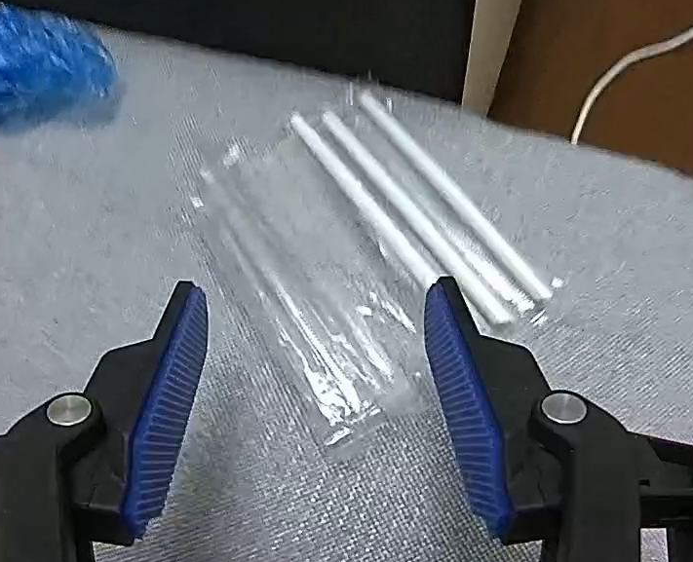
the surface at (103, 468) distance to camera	2.8 in
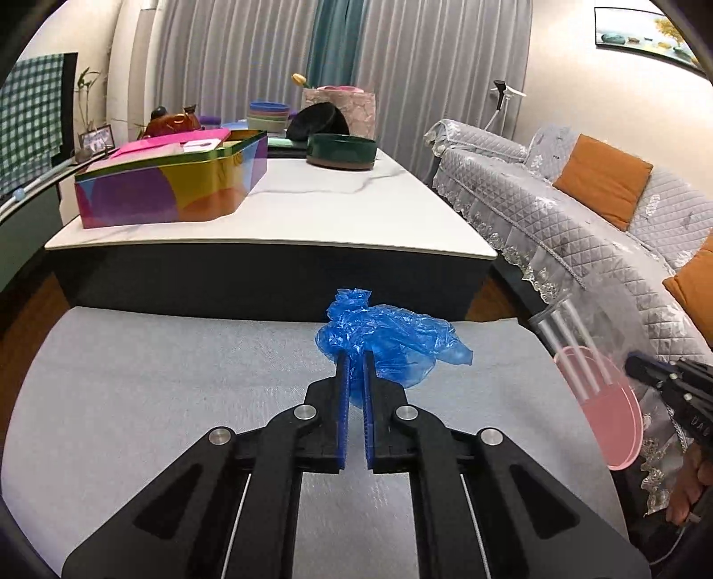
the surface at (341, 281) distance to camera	10.6 in
